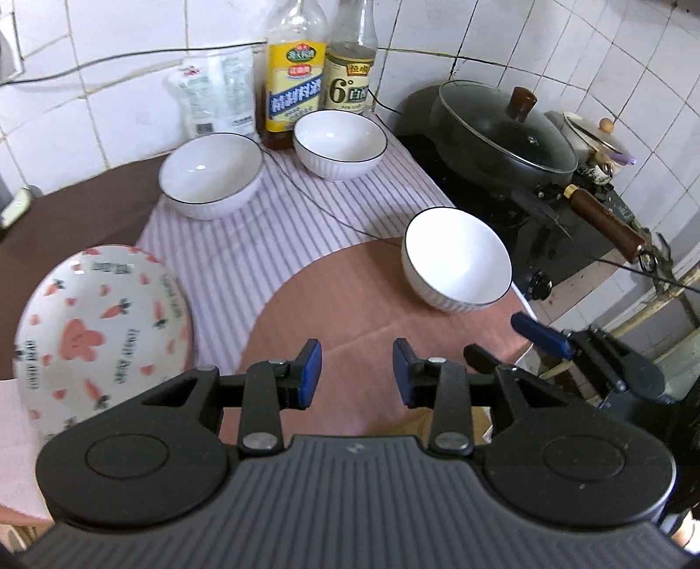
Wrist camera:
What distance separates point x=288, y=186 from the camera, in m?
0.400 m
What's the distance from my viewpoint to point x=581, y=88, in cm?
57.1 cm
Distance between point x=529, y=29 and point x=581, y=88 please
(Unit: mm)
318 mm
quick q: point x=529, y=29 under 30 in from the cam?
Yes
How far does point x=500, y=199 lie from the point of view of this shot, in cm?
39.4 cm
